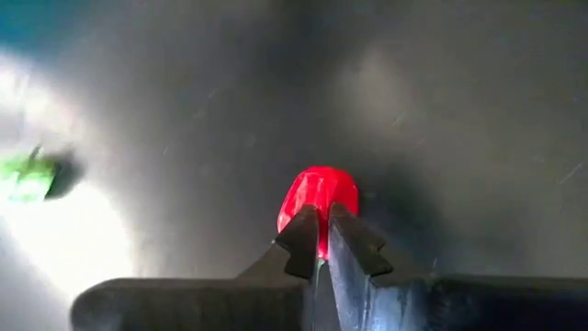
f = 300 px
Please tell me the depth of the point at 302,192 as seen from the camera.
Roughly 11.6 centimeters
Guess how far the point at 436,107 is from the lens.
Roughly 11.4 centimeters
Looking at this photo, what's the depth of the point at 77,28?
Roughly 17.2 centimeters
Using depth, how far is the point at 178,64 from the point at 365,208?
Roughly 11.5 centimeters
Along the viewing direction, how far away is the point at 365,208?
Roughly 12.2 centimeters
